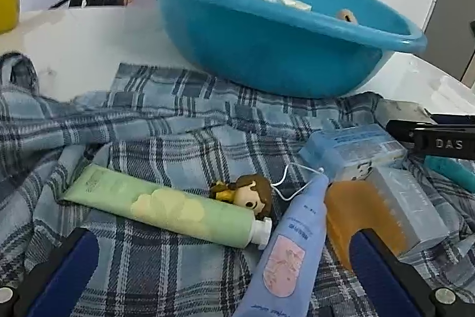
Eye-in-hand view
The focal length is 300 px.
Query: If the green tube seen at 165,209 and the small brown doll seen at 250,194 swapped places, would the green tube seen at 165,209 end up farther left in the picture?
Result: No.
Query: One statement says the cloth seen at 151,303 is right of the image centre; another says it is left. Which should be rejected, the first or the second?
Result: The first.
Query: Would the green tube seen at 165,209 be in the half of this photo touching the neighbouring image if the neighbour went on the right?
Result: No.
Query: If the items were numbered upward starting from the bottom of the picture, which of the lilac tube seen at 288,263 or the green tube seen at 165,209 gets the larger number?
Result: The green tube.
